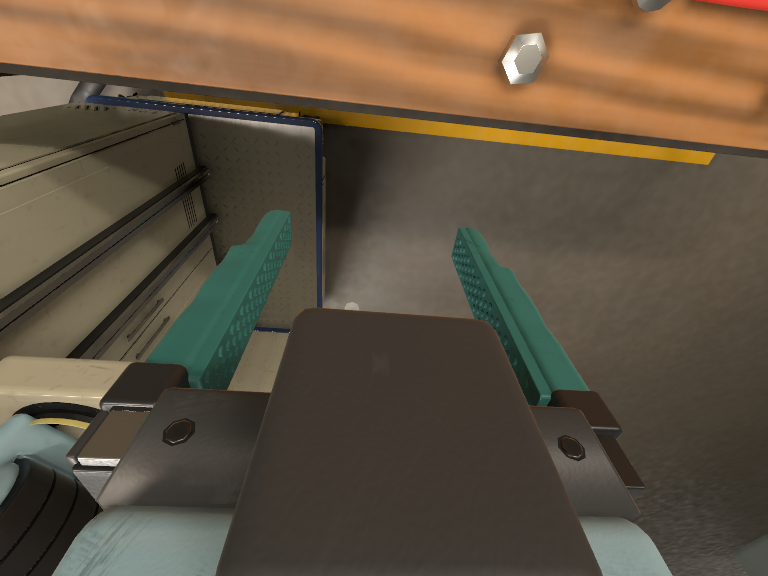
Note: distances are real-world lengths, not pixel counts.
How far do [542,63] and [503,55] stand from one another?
0.035 metres

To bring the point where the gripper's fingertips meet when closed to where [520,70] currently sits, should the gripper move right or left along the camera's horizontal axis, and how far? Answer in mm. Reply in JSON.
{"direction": "right", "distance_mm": 124}

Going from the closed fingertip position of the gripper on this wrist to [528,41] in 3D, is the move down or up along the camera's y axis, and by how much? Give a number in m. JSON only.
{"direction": "up", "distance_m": 0.182}

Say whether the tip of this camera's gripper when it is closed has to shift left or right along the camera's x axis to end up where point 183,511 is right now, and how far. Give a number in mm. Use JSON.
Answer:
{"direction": "left", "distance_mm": 23}

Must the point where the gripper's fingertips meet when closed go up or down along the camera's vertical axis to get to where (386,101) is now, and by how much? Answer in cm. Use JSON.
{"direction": "up", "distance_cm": 15.2}

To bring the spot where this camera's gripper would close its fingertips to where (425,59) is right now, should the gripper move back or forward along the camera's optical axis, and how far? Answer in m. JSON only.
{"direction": "forward", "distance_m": 0.136}

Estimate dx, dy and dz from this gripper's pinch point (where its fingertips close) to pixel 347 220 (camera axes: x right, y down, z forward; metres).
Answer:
(-0.128, -0.219, 1.058)

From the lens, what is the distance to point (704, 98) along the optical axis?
0.327 metres

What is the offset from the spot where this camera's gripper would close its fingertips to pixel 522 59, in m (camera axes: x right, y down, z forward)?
(0.124, -0.170, 0.123)

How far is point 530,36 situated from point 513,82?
0.111 feet

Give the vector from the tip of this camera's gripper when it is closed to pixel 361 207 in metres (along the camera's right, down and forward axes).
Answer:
(-0.075, -0.260, 1.031)

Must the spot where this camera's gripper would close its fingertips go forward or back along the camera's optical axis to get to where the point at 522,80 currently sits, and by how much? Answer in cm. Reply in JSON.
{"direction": "forward", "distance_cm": 13.5}

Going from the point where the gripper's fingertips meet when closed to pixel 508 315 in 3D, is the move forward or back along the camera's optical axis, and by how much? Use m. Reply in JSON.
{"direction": "back", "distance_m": 0.057}

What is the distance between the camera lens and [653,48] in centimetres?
30.2

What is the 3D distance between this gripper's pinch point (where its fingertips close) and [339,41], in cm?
23.0

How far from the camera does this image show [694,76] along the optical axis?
0.316 m

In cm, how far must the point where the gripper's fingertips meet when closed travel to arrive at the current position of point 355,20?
23.4

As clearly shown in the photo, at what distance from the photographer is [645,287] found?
1439 mm

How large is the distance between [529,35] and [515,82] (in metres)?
0.034

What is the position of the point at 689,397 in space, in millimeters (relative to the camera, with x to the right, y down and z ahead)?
(1724, 618, 1898)
